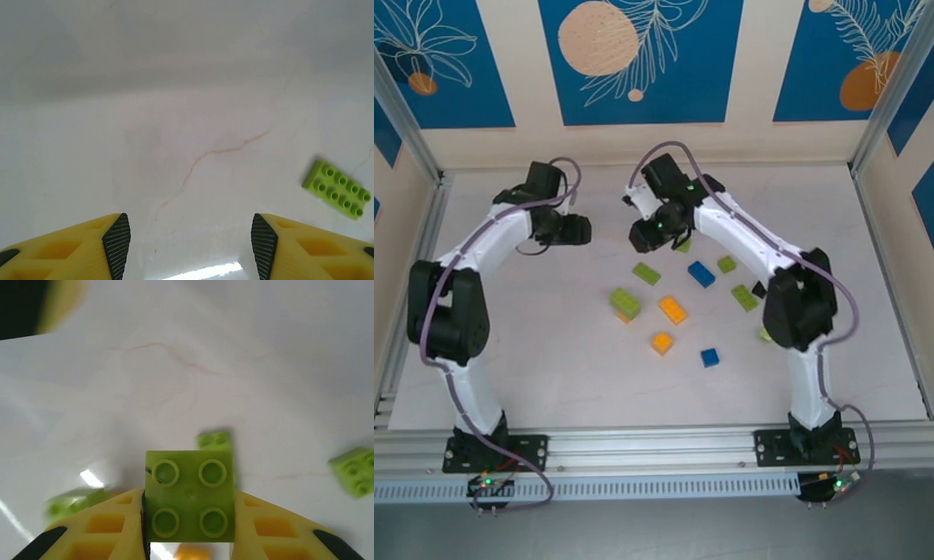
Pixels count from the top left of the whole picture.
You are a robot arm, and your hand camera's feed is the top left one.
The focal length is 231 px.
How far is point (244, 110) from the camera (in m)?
0.206
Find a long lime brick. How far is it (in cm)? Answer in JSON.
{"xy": [337, 189], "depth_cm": 21.4}
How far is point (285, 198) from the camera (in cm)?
21.5
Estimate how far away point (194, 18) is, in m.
0.196
